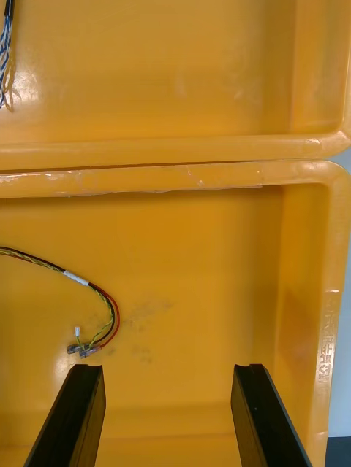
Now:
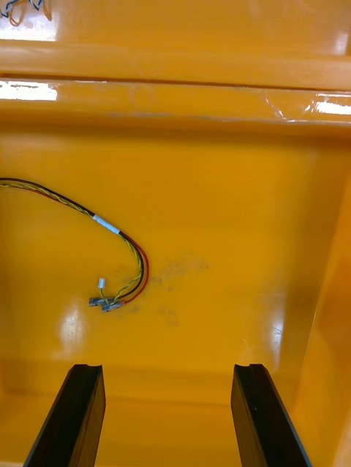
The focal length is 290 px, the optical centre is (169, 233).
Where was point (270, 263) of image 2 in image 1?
[227, 297]
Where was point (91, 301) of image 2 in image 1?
[69, 349]
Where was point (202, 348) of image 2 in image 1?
[178, 381]
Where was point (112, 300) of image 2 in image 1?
[88, 346]
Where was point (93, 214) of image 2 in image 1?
[63, 270]
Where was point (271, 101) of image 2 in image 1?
[193, 173]
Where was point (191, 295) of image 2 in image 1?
[161, 333]
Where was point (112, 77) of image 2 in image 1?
[61, 167]
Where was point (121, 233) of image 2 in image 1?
[90, 284]
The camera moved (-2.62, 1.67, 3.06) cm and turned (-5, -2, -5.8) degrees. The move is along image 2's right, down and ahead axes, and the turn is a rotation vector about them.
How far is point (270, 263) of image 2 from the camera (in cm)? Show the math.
Match in image 1: (227, 297)
Lens distortion: small
With the camera's turn undone = (227, 297) rotated by (5, 2, 5.8) degrees = (231, 277)
Parallax in x = 231 - 270 = -39 px
Pixels from centre = 231 - 169 = 62 px
Depth = (focal length · move right - pixels from centre · move ahead) / parallax = (290 · (-2.62) - 62 · 3.06) / (-39) = (-759.8 - 189.72) / (-39) = -949.52 / (-39) = 24.3 cm
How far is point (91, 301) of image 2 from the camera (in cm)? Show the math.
Match in image 1: (69, 349)
Lens distortion: small
With the camera's turn undone = (69, 349) rotated by (5, 2, 5.8) degrees = (73, 310)
Parallax in x = 73 - 91 = -18 px
Pixels from centre = 73 - 169 = -96 px
Depth = (focal length · move right - pixels from centre · move ahead) / parallax = (290 · (-2.62) - (-96) · 3.06) / (-18) = (-759.8 - (-293.76)) / (-18) = -466.04 / (-18) = 25.9 cm
